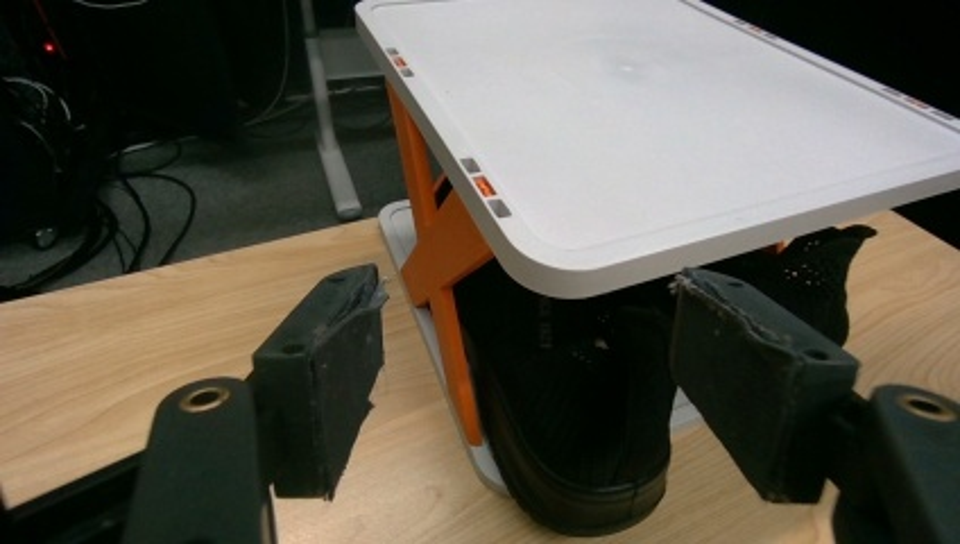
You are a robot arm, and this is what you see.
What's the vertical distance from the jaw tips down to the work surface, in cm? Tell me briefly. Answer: The tips are 18.8 centimetres up.
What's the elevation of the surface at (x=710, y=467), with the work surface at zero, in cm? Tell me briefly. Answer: Its height is 0.0 centimetres.
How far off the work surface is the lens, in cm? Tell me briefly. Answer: It's 27.3 centimetres up.
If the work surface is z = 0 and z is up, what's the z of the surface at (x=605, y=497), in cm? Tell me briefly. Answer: It's 5.3 centimetres up.
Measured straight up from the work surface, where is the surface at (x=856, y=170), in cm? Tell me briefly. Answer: Its height is 17.1 centimetres.
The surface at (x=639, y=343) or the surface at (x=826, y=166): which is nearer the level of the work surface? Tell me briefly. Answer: It's the surface at (x=639, y=343).
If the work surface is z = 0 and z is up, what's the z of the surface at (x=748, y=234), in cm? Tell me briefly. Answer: It's 16.9 centimetres up.
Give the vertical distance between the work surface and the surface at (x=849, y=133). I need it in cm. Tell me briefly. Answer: Its height is 17.0 centimetres.
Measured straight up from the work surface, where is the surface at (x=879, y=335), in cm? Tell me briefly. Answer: Its height is 0.0 centimetres.
